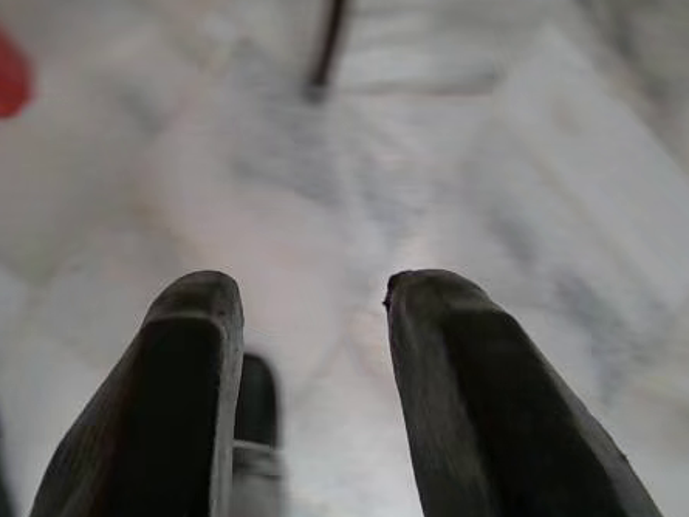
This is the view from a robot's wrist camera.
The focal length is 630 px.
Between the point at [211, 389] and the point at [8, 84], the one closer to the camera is the point at [211, 389].
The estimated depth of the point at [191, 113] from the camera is 62.8 cm.
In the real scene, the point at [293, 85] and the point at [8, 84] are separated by 28.3 cm, point to point.
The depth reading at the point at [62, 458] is 6.1 cm.
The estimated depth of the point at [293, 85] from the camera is 64.2 cm.
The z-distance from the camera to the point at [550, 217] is 67.6 cm.
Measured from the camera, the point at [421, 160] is 65.9 cm away.
